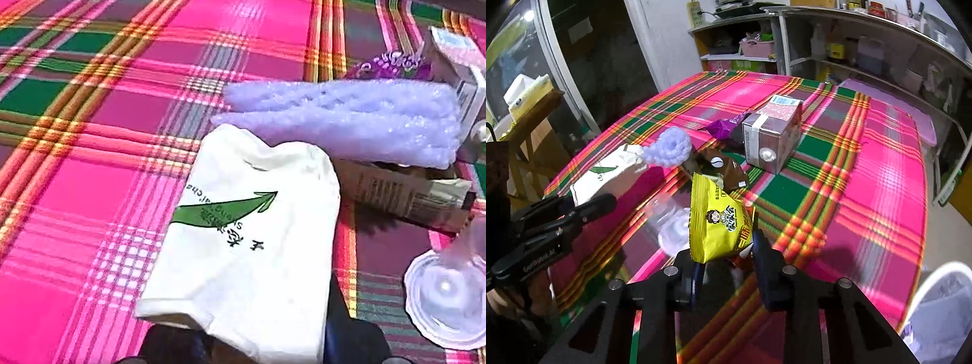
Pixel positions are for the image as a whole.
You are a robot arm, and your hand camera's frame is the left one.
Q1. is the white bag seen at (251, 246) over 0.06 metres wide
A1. No.

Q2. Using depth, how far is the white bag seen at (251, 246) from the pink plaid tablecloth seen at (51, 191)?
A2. Around 0.118 metres.

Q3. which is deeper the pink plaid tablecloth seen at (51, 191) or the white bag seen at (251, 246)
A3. The pink plaid tablecloth.

